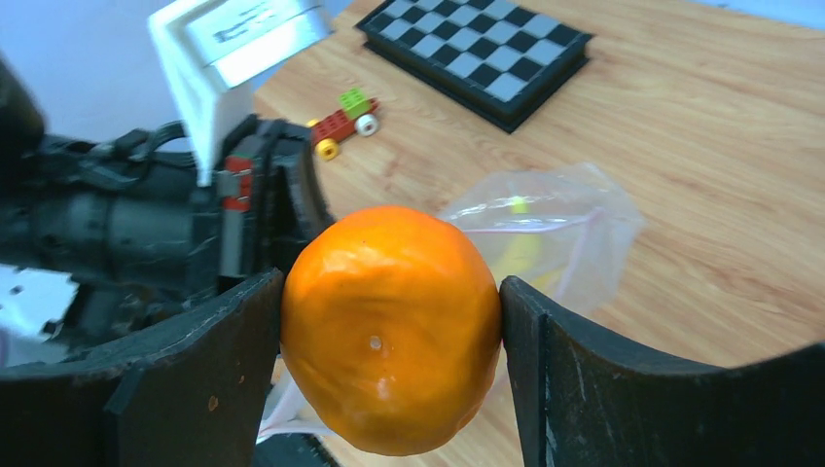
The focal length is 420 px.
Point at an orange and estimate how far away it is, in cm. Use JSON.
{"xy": [389, 292], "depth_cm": 11.5}
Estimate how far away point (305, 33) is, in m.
0.131
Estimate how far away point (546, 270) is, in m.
0.429
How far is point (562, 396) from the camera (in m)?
0.084
